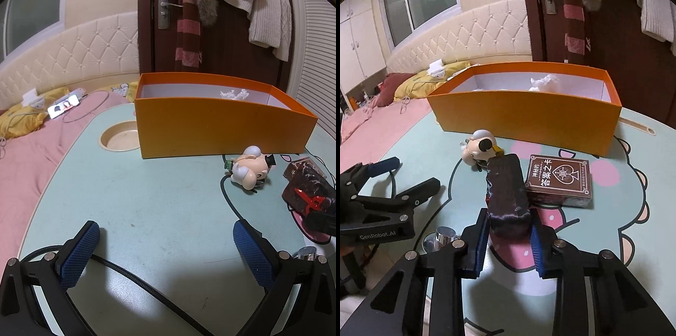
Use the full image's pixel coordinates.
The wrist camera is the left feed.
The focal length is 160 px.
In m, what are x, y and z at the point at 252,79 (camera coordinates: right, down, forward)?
(0.439, -0.467, 0.651)

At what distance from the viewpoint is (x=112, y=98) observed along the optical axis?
572 mm

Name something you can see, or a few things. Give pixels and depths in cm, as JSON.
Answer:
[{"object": "small pig figurine", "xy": [251, 167], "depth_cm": 12.4}, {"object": "orange box", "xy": [218, 129], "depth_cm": 15.0}]

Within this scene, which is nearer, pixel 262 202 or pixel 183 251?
pixel 183 251

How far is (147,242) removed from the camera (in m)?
0.103

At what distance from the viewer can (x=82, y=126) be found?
439mm

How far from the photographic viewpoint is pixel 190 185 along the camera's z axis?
144 millimetres

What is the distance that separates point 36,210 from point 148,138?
13.8 centimetres

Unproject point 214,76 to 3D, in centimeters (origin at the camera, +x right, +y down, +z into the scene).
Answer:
(7.5, -14.8, 22.0)

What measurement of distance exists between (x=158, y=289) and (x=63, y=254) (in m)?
0.060

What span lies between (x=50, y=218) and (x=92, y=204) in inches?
1.82

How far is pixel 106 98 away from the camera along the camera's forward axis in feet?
1.862

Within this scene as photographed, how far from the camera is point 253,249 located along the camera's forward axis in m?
0.074

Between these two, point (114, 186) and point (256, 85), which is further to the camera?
point (256, 85)

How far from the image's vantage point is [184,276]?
0.084 m

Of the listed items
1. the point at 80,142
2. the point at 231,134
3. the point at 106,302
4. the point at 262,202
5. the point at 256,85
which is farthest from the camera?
the point at 256,85

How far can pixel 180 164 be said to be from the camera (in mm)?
165

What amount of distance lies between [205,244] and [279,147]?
6.41 inches
